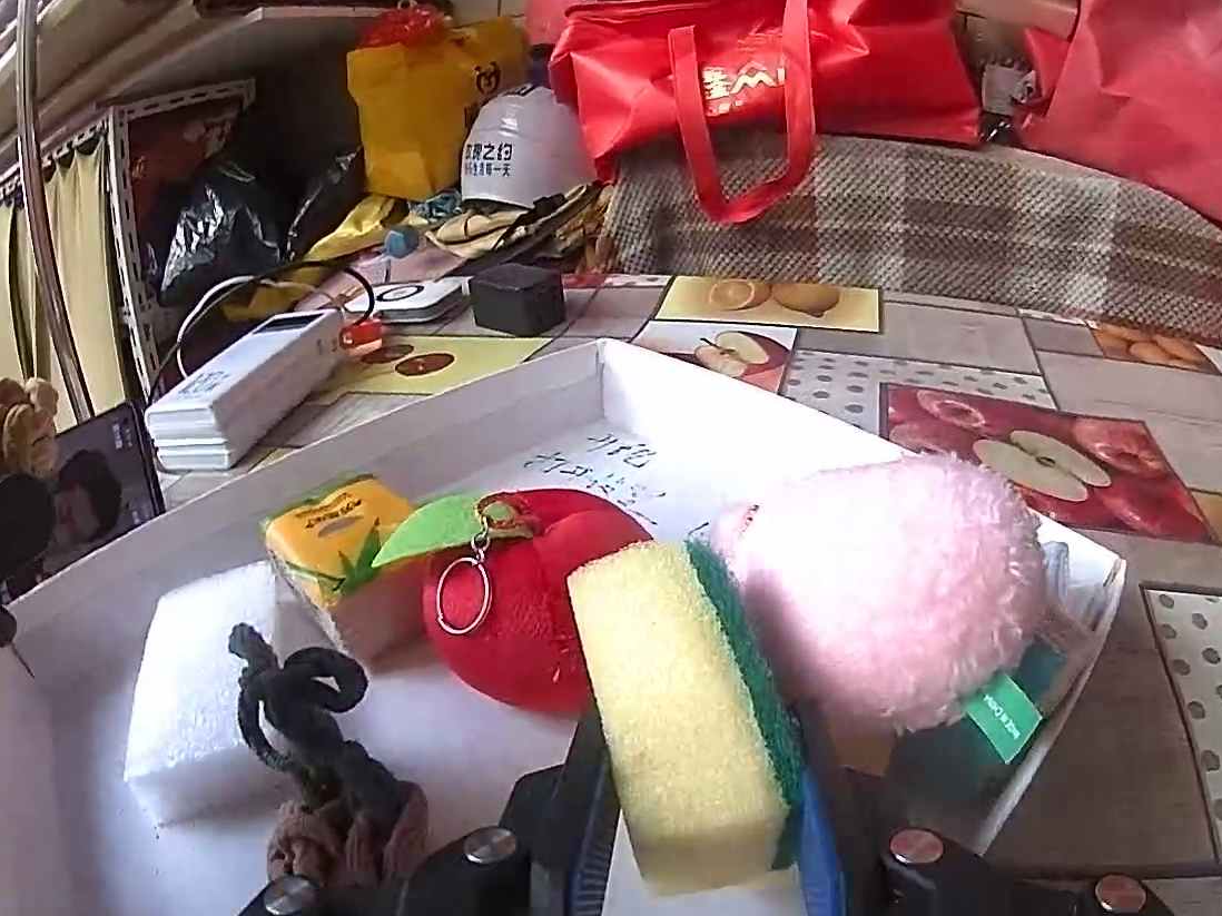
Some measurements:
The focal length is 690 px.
> If you're looking at the white foam sponge @ (188,761) in the image and want to look at the yellow sponge @ (701,797) next, which way do you shift your gaze, left or right? Return JSON.
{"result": "right"}
> Panning which way, right or left, would bring the white foam sponge @ (188,761) through the centre of the view before it exits? Return JSON.
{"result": "left"}
